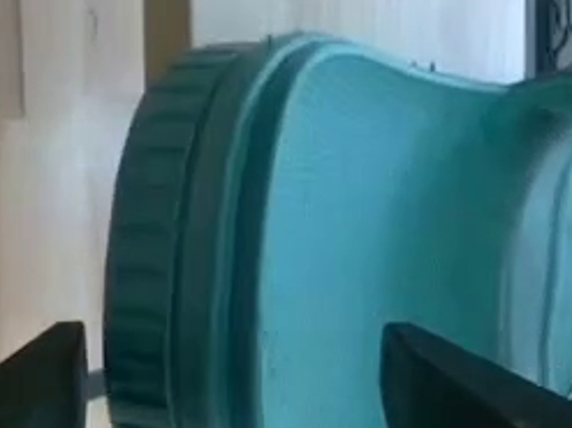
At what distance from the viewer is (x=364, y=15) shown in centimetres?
19.4

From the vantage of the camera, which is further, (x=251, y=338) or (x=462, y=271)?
(x=462, y=271)

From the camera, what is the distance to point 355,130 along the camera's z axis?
13.6 centimetres

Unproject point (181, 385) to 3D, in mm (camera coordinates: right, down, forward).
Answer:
(-14, 23, 102)

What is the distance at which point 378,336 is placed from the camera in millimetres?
153

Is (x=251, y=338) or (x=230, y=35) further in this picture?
(x=230, y=35)

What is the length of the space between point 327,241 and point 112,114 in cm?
21.3

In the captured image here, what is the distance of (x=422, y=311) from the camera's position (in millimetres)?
170

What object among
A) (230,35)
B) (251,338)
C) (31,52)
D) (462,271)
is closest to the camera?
(251,338)

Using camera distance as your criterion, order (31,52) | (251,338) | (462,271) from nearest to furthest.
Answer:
1. (251,338)
2. (462,271)
3. (31,52)

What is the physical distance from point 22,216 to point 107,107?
0.065m

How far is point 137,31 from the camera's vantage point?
334mm

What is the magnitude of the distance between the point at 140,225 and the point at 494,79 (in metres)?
0.198

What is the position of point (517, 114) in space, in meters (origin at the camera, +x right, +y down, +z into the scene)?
(0.057, -0.025, 0.198)

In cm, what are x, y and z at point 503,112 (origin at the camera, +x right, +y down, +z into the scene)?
(5.2, -2.5, 19.3)

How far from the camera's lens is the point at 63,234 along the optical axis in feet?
0.993

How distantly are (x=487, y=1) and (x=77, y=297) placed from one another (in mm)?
193

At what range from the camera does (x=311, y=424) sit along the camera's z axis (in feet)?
0.419

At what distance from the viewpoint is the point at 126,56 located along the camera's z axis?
0.329 metres

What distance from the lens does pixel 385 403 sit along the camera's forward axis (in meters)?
0.110

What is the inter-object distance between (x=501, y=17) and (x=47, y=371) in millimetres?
236
